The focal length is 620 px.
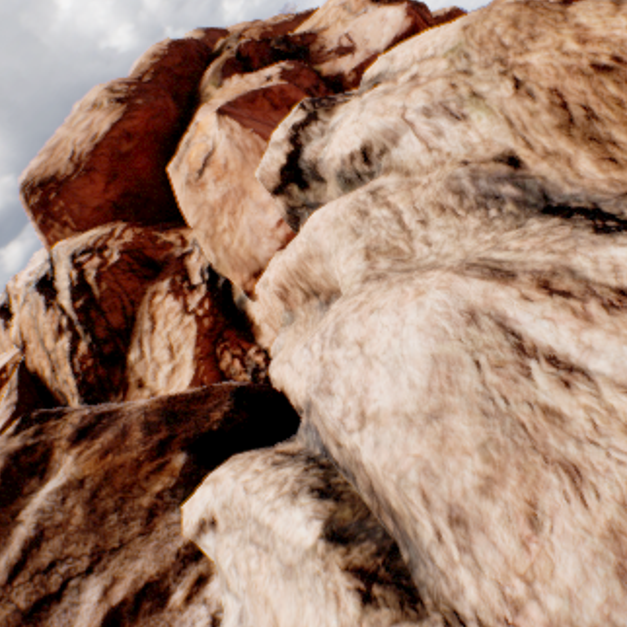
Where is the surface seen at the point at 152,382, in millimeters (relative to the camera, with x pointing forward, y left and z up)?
(38007, 9094, -3807)

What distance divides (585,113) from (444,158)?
3.35 feet

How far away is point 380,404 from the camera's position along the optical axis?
3117mm

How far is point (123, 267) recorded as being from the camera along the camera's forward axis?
3872cm

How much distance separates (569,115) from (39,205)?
43222 millimetres

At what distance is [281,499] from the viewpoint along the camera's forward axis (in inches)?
148

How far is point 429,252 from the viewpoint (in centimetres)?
408

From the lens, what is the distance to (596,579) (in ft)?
7.44

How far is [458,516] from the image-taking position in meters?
2.65

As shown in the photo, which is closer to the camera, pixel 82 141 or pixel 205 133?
pixel 205 133

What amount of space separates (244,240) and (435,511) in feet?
100

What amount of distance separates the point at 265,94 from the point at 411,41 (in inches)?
1298

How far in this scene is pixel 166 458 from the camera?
17.2 feet

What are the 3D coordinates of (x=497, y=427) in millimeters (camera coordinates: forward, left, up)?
(2677, -806, -485)

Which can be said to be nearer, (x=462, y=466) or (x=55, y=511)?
(x=462, y=466)

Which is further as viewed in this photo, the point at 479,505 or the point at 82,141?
the point at 82,141

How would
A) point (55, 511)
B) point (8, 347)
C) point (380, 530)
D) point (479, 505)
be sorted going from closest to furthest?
1. point (479, 505)
2. point (380, 530)
3. point (55, 511)
4. point (8, 347)

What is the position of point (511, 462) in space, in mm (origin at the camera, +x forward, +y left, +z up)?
(2586, -834, -613)

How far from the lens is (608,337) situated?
2610 millimetres

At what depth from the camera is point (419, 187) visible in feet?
14.2

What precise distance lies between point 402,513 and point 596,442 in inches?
37.8

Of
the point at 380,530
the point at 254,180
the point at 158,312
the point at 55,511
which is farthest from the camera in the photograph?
the point at 158,312

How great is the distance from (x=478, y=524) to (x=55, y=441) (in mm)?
4311
